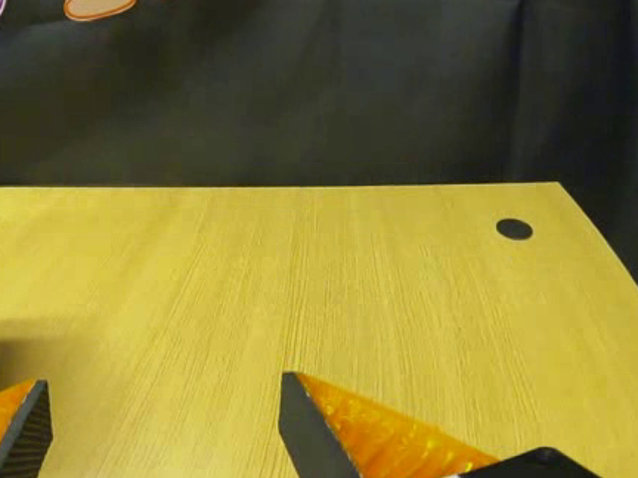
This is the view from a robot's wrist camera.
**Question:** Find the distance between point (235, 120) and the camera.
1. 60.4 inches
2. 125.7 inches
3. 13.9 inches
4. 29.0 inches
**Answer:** 4. 29.0 inches

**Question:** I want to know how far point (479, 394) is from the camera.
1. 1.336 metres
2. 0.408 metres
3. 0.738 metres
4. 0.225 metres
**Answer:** 2. 0.408 metres

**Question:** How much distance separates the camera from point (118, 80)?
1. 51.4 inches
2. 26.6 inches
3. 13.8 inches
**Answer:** 2. 26.6 inches

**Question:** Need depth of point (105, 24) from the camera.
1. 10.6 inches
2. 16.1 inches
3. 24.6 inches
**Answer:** 3. 24.6 inches

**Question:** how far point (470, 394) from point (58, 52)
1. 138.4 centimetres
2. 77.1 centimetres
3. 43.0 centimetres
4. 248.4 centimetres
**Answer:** 2. 77.1 centimetres

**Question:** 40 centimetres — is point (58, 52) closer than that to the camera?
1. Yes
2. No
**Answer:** 2. No

